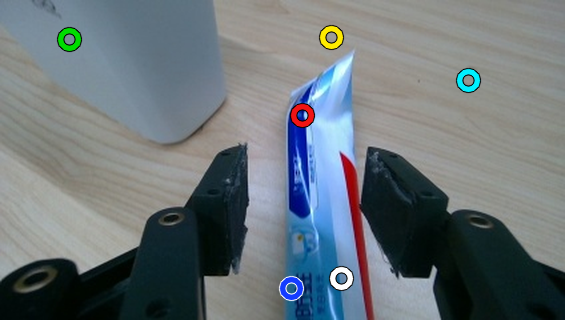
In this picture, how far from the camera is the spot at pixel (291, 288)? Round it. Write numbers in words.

twelve centimetres

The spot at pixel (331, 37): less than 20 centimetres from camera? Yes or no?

no

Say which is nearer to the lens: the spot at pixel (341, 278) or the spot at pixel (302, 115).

the spot at pixel (341, 278)

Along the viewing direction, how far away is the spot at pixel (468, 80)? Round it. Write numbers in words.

twenty-four centimetres

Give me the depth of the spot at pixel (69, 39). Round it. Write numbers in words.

fourteen centimetres

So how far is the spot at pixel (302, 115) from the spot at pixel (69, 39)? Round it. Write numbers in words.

twelve centimetres

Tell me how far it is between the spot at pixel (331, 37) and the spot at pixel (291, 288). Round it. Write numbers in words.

twenty-two centimetres

